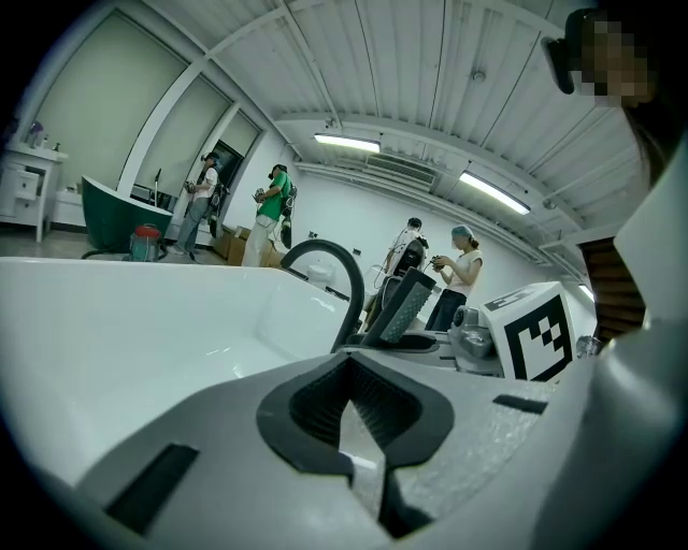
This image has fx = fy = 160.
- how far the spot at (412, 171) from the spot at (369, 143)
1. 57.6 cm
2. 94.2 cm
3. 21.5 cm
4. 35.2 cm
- 2.
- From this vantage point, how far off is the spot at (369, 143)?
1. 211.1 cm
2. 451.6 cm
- 1.
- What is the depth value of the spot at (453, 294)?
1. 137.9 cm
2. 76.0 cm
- 1.
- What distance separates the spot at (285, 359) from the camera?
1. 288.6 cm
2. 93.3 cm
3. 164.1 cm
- 2.
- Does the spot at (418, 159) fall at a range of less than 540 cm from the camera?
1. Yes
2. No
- 1.
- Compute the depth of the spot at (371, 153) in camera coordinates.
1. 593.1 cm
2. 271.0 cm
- 2.
